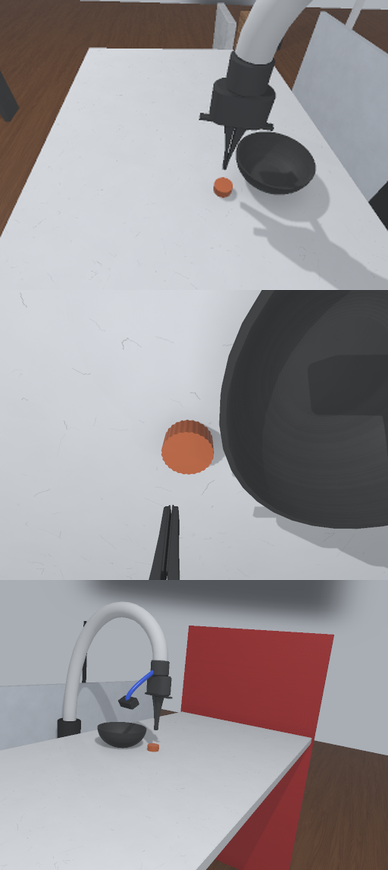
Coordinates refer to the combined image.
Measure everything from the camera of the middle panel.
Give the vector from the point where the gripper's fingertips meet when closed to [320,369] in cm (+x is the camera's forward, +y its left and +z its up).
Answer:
(2.5, -9.6, 8.6)

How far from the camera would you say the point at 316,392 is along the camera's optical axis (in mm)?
156

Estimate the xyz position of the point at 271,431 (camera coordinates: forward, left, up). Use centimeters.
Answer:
(16.1, -5.6, 0.3)

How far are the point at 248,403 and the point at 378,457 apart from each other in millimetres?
104

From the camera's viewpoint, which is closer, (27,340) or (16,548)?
(27,340)

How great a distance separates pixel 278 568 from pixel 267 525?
3.38 inches

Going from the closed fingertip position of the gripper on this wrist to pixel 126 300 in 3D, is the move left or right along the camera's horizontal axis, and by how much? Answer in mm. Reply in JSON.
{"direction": "left", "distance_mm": 28}

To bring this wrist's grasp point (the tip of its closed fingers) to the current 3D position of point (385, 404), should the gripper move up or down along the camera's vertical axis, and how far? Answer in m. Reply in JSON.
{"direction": "up", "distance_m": 0.064}

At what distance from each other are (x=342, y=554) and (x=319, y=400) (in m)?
0.208

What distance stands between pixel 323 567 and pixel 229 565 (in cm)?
11.4

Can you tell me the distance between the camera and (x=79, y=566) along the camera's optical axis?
287mm

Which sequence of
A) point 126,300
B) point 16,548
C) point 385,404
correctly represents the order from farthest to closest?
point 16,548
point 385,404
point 126,300

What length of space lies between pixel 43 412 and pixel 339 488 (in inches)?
8.93

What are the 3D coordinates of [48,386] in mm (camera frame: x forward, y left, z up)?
(163, 105, 35)

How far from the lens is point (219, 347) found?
0.146 metres

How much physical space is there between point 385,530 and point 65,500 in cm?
33.3

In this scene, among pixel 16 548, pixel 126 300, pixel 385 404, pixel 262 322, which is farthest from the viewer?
pixel 16 548

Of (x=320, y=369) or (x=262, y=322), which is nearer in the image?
(x=262, y=322)

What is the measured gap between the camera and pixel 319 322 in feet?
0.436

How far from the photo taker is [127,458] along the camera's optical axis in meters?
0.195

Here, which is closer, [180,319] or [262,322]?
[262,322]

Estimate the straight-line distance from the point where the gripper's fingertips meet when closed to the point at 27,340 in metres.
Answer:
0.145

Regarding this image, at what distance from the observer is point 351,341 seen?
5.45 inches

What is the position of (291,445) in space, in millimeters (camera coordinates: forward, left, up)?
(167, -72, -8)

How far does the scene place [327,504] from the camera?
5.96 inches

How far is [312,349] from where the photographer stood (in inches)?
5.58

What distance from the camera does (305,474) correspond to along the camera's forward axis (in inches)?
6.38
